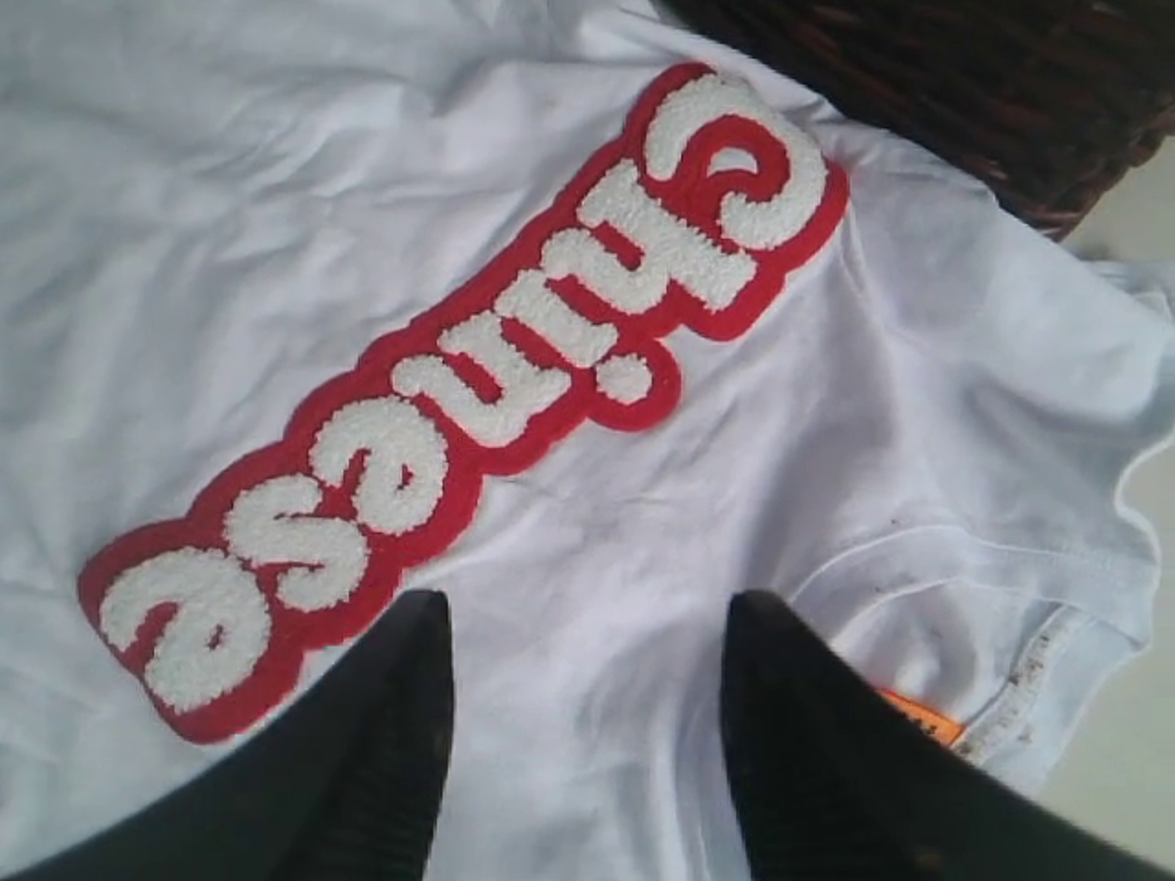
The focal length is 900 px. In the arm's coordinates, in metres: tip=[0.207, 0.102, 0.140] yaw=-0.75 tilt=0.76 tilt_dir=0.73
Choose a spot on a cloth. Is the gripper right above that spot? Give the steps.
Cloth: at (891, 439)
Going straight down, the gripper lands at: (528, 726)
Offset right in the image ≈ 0.119 m
Offset up in the image ≈ 0.093 m
Image right, in the arm's axes = (cos(yaw), sin(yaw)) = (cos(-0.75), sin(-0.75)) = (0.732, -0.682)
Image up, in the arm's axes = (-sin(yaw), cos(yaw)) = (0.682, 0.732)
Move = offset right × image right + offset up × image up = 0.119 × (0.732, -0.682) + 0.093 × (0.682, 0.732) = (0.151, -0.013) m
New position = tip + move = (0.207, 0.102) + (0.151, -0.013) = (0.358, 0.089) m
Distance to move = √(0.151² + (-0.013)²) = 0.152 m
Lined up (within 0.02 m)? 0.152 ≥ 0.02, so no
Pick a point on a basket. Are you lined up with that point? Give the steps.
Basket: at (1041, 96)
Going straight down, the gripper lands at: (528, 726)
Offset right in the image ≈ 0.166 m
Offset up in the image ≈ 0.204 m
Image right, in the arm's axes = (cos(yaw), sin(yaw)) = (cos(-0.75), sin(-0.75)) = (0.732, -0.682)
Image up, in the arm's axes = (-sin(yaw), cos(yaw)) = (0.682, 0.732)
Move = offset right × image right + offset up × image up = 0.166 × (0.732, -0.682) + 0.204 × (0.682, 0.732) = (0.261, 0.036) m
New position = tip + move = (0.207, 0.102) + (0.261, 0.036) = (0.468, 0.138) m
Distance to move = √(0.261² + 0.036²) = 0.263 m
Lined up (within 0.02 m)? 0.263 ≥ 0.02, so no
